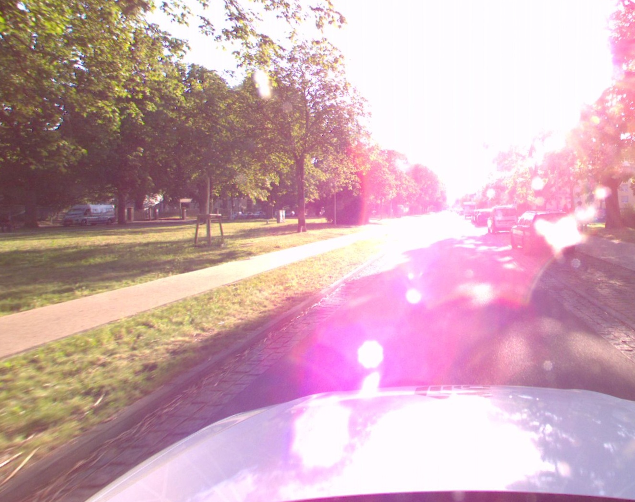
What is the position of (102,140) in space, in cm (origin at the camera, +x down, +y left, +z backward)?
(-644, 1175, -3093)

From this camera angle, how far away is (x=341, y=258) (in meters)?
15.0

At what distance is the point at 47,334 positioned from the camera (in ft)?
21.6

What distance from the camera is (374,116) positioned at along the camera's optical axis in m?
26.2

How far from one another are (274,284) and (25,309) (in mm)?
3793

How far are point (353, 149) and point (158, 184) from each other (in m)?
38.6

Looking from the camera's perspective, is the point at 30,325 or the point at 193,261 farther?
the point at 193,261

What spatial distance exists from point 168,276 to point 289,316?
4.97m

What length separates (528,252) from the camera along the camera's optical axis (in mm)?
14370

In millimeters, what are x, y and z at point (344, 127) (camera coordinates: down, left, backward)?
(-5958, -1446, -22942)

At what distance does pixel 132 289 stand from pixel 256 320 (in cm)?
365

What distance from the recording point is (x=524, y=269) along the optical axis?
11.4 metres

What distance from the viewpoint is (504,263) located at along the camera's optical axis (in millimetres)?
12761

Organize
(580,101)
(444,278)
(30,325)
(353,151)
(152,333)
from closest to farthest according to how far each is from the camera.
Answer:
(152,333)
(30,325)
(444,278)
(580,101)
(353,151)

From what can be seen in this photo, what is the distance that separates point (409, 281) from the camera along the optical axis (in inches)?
405

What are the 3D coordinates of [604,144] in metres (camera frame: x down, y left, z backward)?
(-4.07, -11.29, -16.01)

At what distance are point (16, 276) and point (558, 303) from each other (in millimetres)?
10769

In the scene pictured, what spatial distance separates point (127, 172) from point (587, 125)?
37998 millimetres

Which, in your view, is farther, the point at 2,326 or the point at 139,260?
the point at 139,260

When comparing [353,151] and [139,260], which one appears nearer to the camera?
[139,260]

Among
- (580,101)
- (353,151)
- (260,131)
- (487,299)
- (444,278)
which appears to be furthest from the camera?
(353,151)

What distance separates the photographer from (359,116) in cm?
2583

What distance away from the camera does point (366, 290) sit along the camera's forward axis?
958 centimetres
